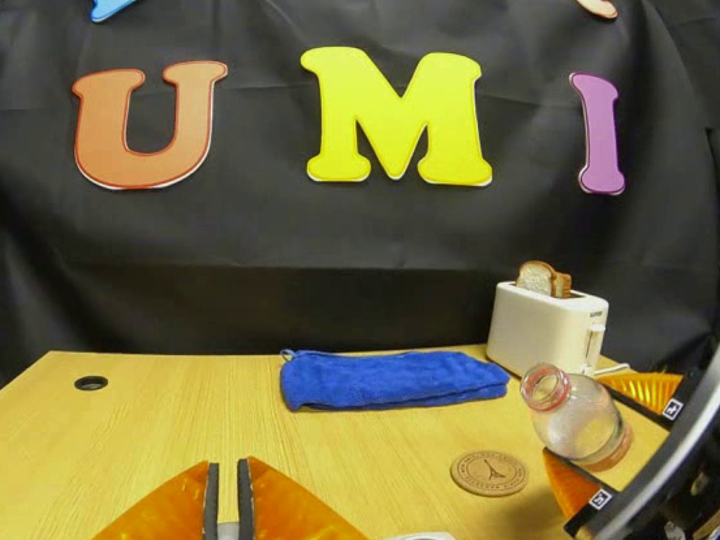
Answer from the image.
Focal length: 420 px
Query: depth check: the spot at pixel (55, 530) vs the spot at pixel (128, 80), which is farther
(A) the spot at pixel (55, 530) (B) the spot at pixel (128, 80)
Result: B
Query: Range to the spot at pixel (95, 385)?
(A) 490 mm (B) 2670 mm (C) 1517 mm (D) 862 mm
Result: A
Query: Where along the depth axis is the spot at pixel (91, 370), counting from the camera?
(A) 159 mm (B) 359 mm (C) 540 mm (D) 239 mm
Result: C
Query: How far is the spot at pixel (451, 104) from where the picture was taken?
(A) 728 mm (B) 386 mm (C) 1372 mm
Result: A
